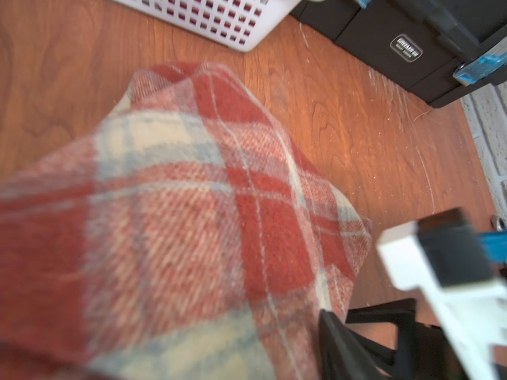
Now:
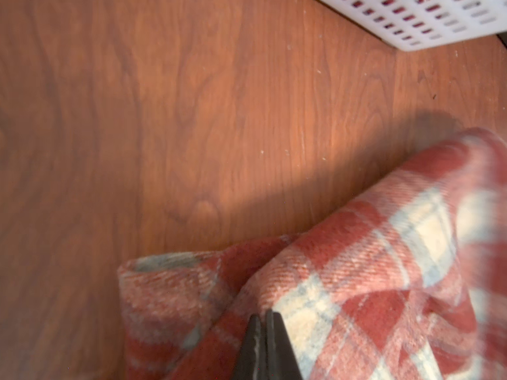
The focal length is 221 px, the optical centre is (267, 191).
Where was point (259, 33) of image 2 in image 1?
[116, 36]
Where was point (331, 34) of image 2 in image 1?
[180, 40]
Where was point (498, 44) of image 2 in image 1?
[353, 58]
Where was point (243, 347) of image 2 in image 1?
on the gripper
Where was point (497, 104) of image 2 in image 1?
[363, 96]
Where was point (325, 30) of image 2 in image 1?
[174, 38]
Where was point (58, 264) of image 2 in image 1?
out of view
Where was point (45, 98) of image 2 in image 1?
out of view
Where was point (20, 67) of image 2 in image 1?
out of view
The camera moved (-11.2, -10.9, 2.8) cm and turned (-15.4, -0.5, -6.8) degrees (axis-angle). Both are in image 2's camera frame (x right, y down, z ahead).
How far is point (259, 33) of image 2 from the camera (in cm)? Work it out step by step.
In image 1: (116, 36)
Lens distortion: small, but non-square pixels can throw off triangulation
Depth ≈ 12.9 cm
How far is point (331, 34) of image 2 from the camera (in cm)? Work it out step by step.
In image 1: (180, 40)
Lens distortion: small, but non-square pixels can throw off triangulation
Depth ≈ 15.4 cm
